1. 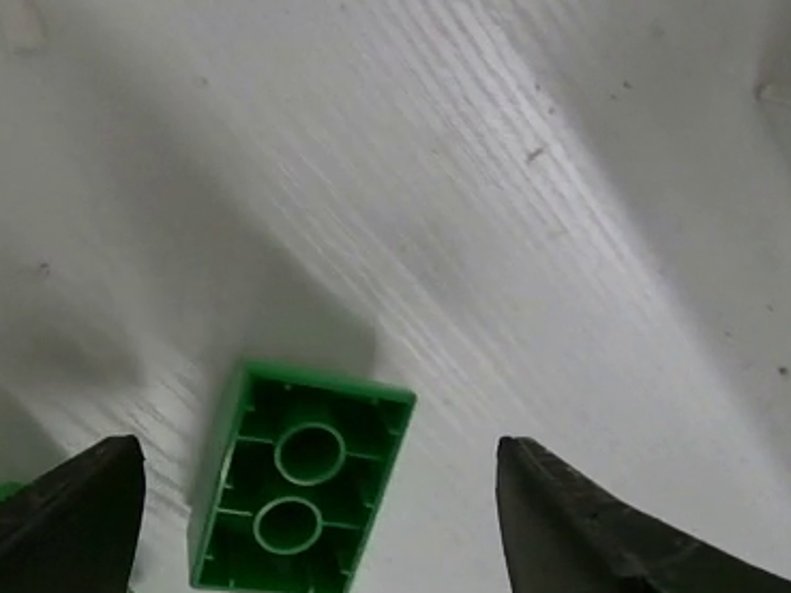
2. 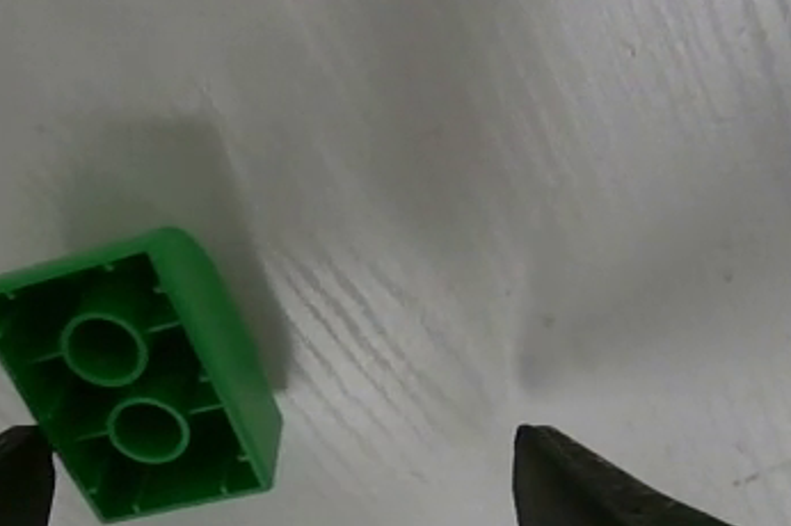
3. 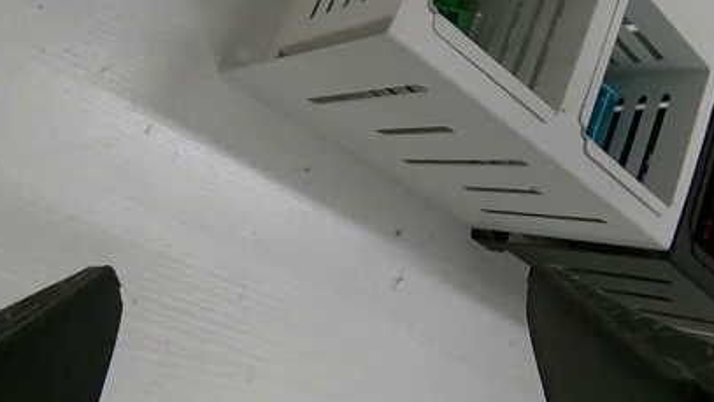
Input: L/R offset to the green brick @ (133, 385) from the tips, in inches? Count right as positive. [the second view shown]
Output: -0.9
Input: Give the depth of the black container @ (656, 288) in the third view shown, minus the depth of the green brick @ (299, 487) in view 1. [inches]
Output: 8.2
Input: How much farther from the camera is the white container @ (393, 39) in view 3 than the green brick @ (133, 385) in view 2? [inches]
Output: 3.2
